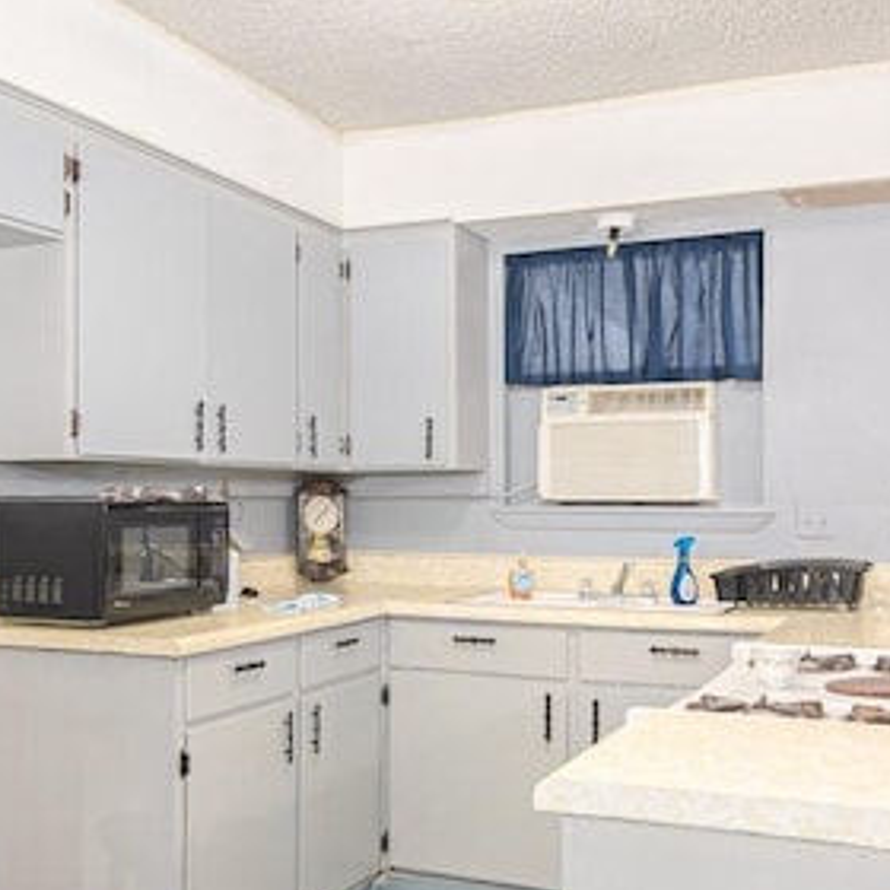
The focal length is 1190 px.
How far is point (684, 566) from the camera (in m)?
3.701
